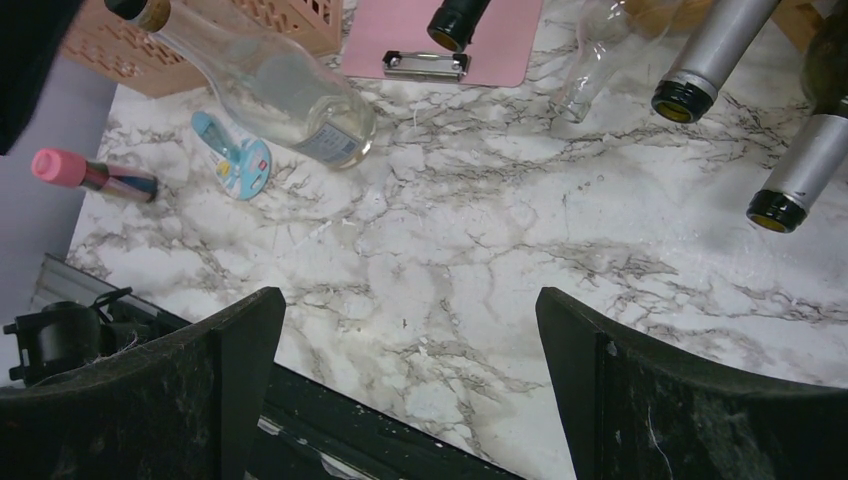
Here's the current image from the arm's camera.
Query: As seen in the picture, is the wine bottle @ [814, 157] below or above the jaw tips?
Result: above
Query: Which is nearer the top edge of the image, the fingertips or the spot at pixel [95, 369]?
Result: the fingertips
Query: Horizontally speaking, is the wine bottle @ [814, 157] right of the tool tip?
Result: yes
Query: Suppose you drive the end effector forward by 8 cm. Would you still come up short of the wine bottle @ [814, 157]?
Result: yes
